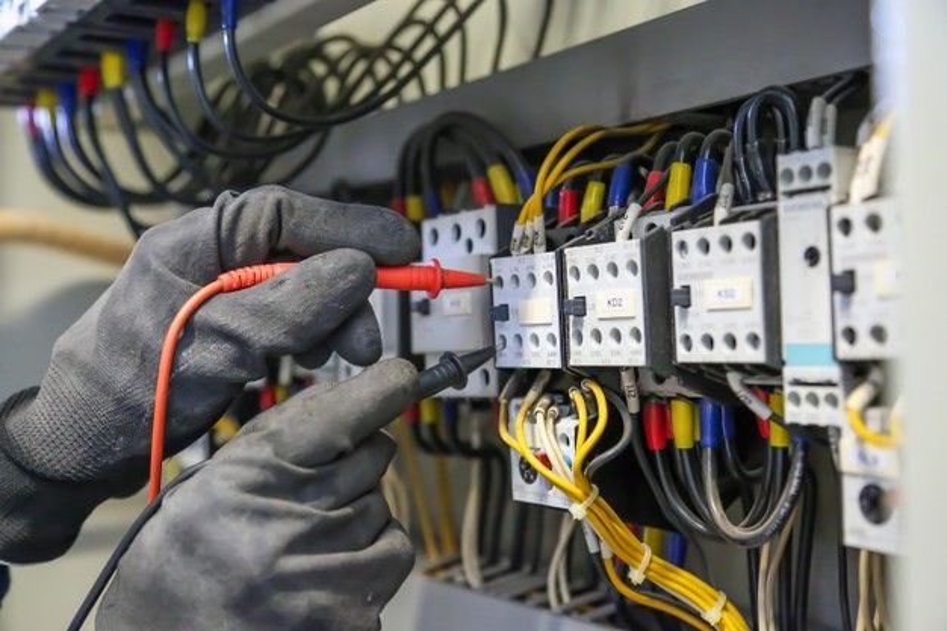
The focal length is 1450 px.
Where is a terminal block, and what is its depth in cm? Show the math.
Position in the image: (810, 283)
Edge pixels: (810, 150), (810, 422)
Apparent size = 422 - 150 = 272 px
Real size ≈ 9.6 cm
Depth = focal length · real size / apparent size = 1450 · 9.6 / 272 = 51.2 cm
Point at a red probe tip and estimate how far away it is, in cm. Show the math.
Position in the image: (427, 279)
Edge pixels: (377, 277), (486, 279)
Apparent size = √((486 - 377)² + (279 - 277)²) = 109 px
Real size ≈ 4.4 cm
Depth = focal length · real size / apparent size = 1450 · 4.4 / 109 = 58.5 cm
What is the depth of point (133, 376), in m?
0.592
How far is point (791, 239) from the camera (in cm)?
51.5
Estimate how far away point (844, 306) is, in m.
0.497
